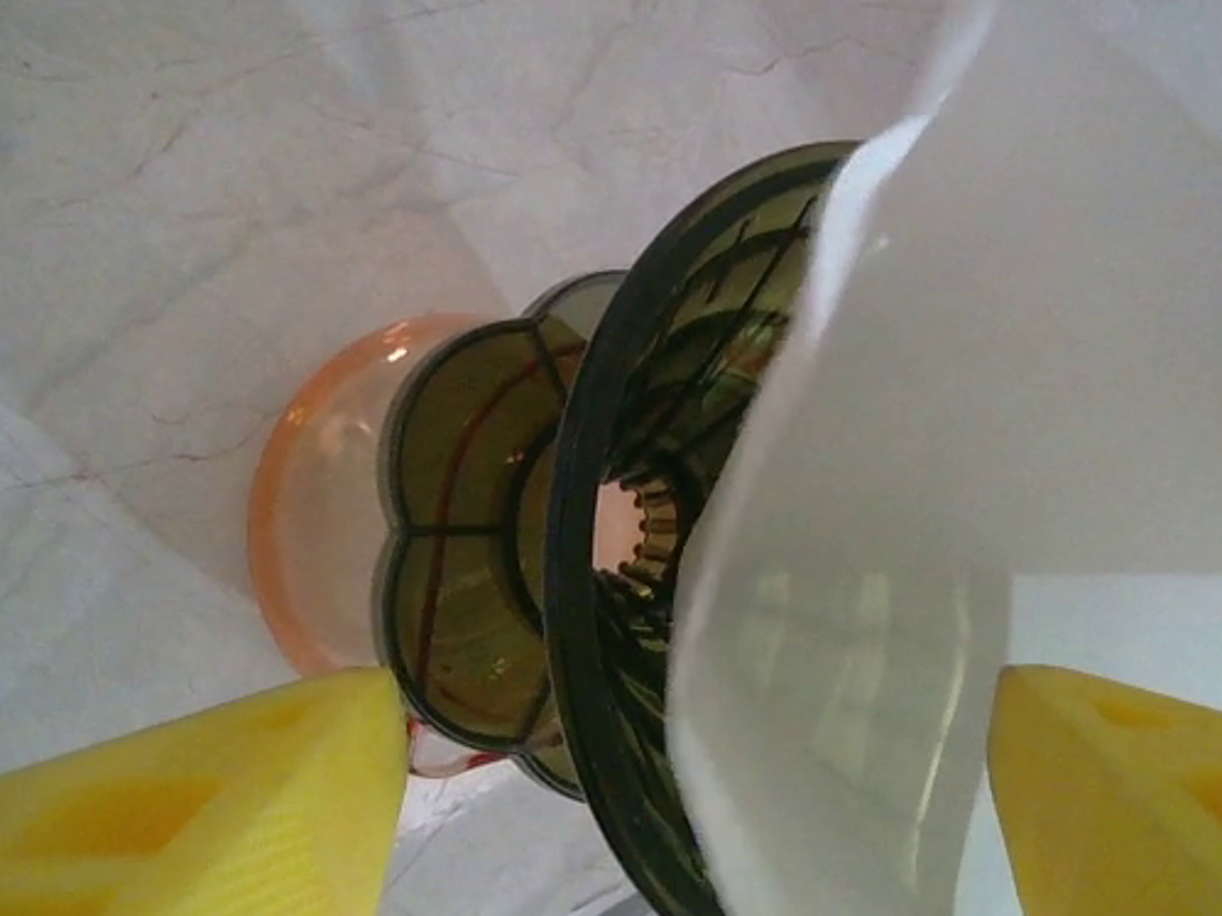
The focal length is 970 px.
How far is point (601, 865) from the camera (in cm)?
27.1
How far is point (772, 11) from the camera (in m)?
0.34
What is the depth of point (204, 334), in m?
0.23
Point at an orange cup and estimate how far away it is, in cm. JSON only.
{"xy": [322, 498], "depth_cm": 23.5}
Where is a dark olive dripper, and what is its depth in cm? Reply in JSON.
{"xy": [655, 473], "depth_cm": 18.4}
